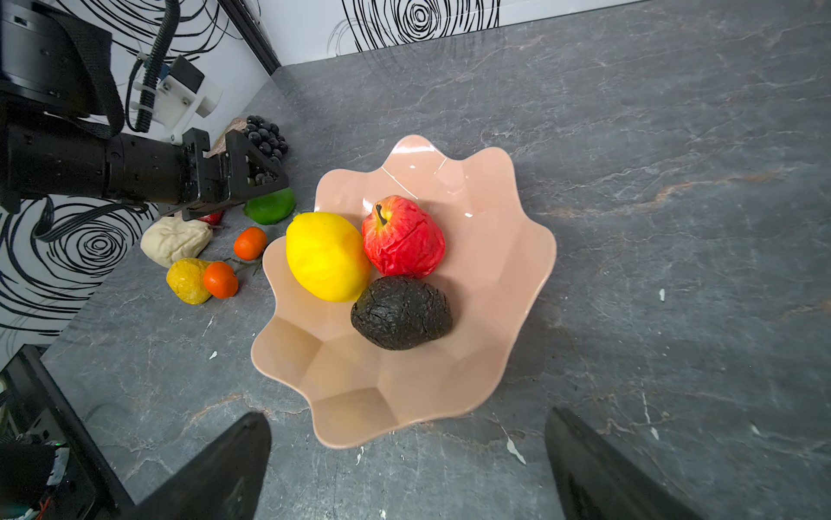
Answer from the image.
Question: farther from the fingertips — the apple at [402, 233] or the orange at [220, 280]?
Answer: the orange

Question: What should the robot do to move the apple at [402, 233] to where the fruit bowl at [370, 391] is? Give the distances along the camera's left/right, up/down and forward/back.
Answer: 2.4 cm left / 11.3 cm down / 1.4 cm back

Question: In this photo, which way must the lemon at [330, 266] travel vertically to reach the fruit bowl at [370, 391]: up or down?
Answer: down

